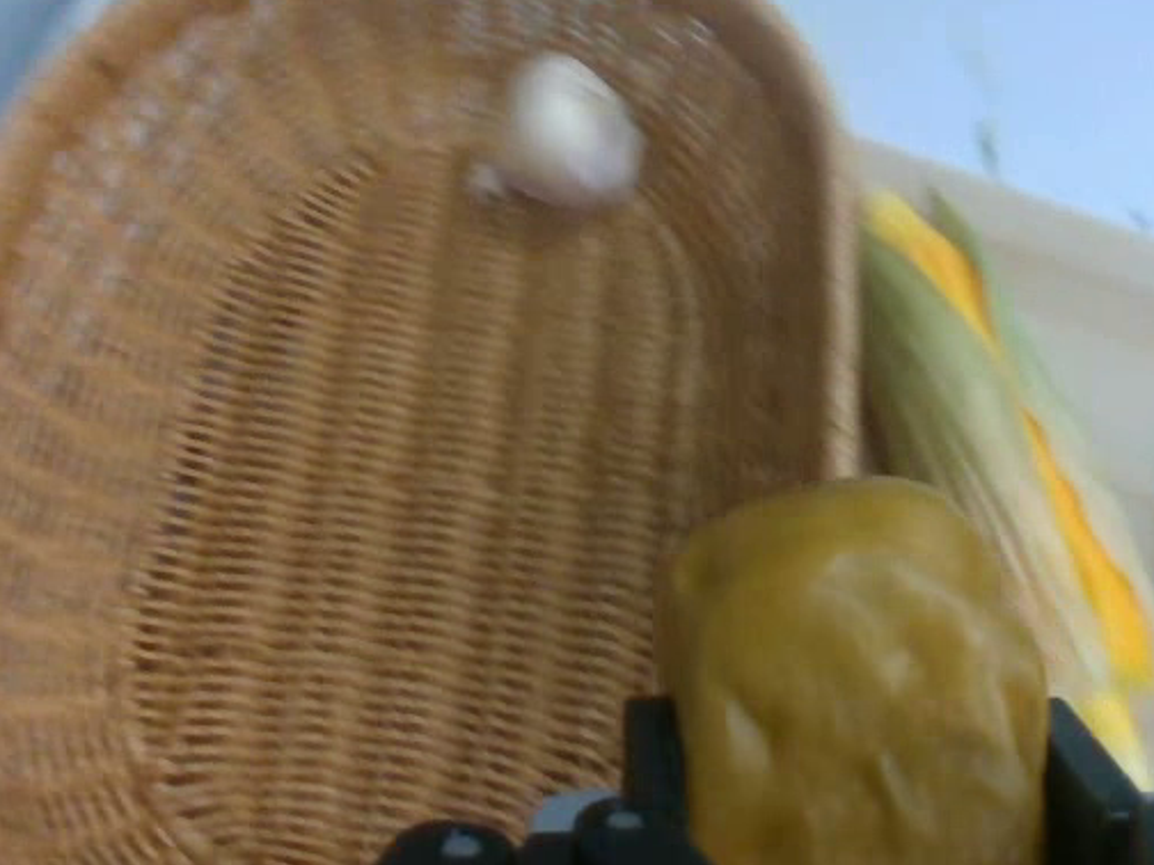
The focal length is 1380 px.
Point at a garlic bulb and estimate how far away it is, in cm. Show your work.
Location: (573, 145)
Edges: (504, 116), (636, 174)
Size in pixels = sqrt((636 - 504)^2 + (174 - 116)^2) = 144 px
Real size ≈ 4.7 cm
Distance = focal length * real size / size in pixels = 1380 * 4.7 / 144 = 45.0 cm
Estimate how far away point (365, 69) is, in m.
0.488
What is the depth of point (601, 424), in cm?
43.7
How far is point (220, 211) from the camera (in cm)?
47.6
